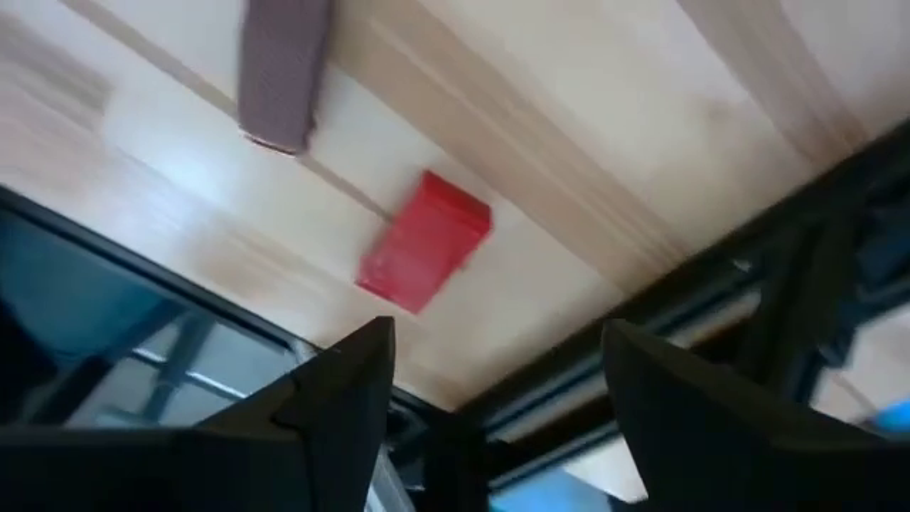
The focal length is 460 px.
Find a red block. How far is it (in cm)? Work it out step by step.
Pixel: (424, 262)
Edges: (389, 221), (458, 269)
Span in pixels = sqrt((458 - 389)**2 + (269 - 221)**2) = 84 px
Actual span ~ 3.6 cm
Depth = focal length * actual span / span in pixels = 460 * 3.6 / 84 = 19.7 cm
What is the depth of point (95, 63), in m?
0.169
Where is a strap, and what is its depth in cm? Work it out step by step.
Pixel: (285, 71)
Edges: (238, 65), (320, 80)
Span in pixels = sqrt((320 - 238)**2 + (80 - 65)**2) = 83 px
Actual span ~ 2.5 cm
Depth = focal length * actual span / span in pixels = 460 * 2.5 / 83 = 13.9 cm
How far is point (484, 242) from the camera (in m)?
0.211
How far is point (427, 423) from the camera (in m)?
0.294
